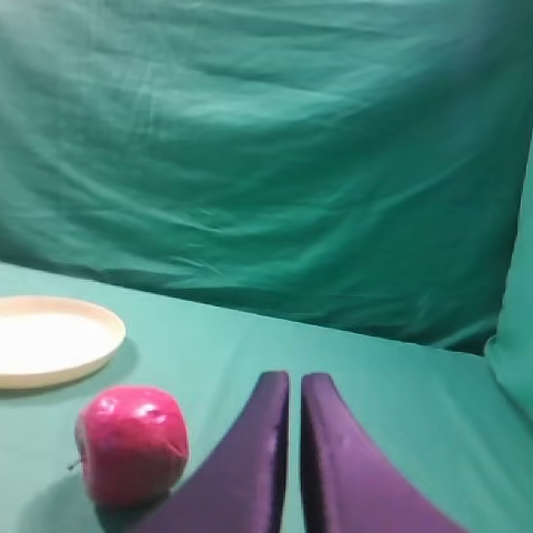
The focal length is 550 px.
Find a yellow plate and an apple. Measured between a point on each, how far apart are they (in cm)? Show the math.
Yellow plate: at (19, 341), depth ≈ 57.6 cm
Apple: at (130, 432), depth ≈ 35.8 cm
Difference in the image plane ≈ 18.1 cm
Depth difference = 57.6 - 35.8 = 21.8 cm
Straight-line distance = √(difference in the image plane² + depth difference²) = √(18.1² + 21.8²) = 28.3 cm
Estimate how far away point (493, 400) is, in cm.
60.5
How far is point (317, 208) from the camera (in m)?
0.738
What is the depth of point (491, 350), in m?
0.707
